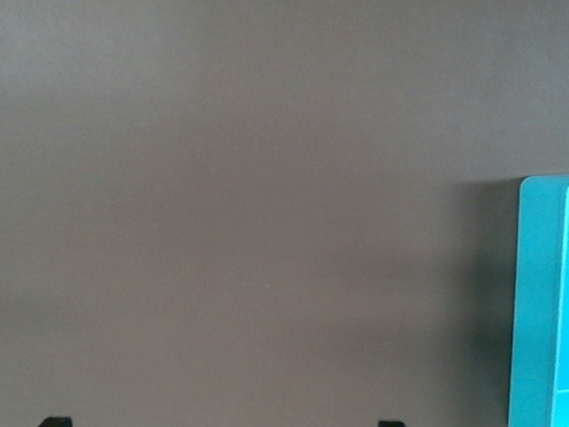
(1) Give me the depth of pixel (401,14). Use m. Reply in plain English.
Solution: The distance from the camera to pixel (401,14) is 0.53 m.
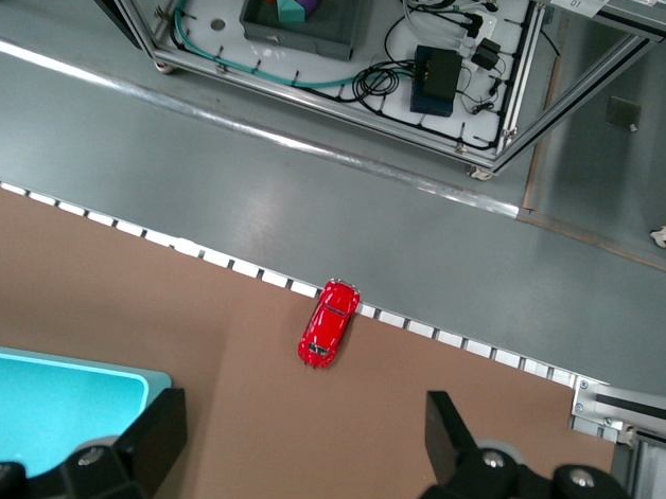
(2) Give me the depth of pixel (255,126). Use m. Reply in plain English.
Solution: The distance from the camera to pixel (255,126) is 1.37 m.
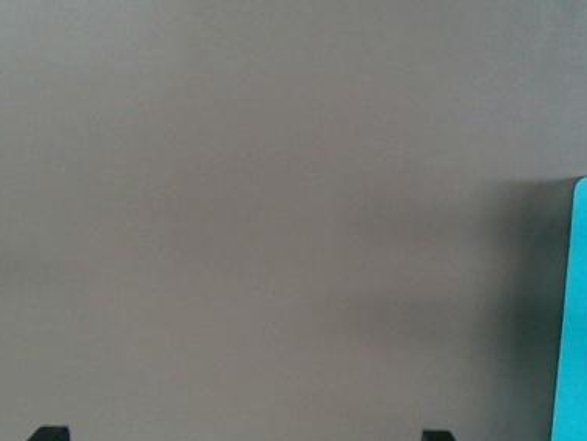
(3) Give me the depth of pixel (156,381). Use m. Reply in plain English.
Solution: The distance from the camera to pixel (156,381) is 0.56 m.
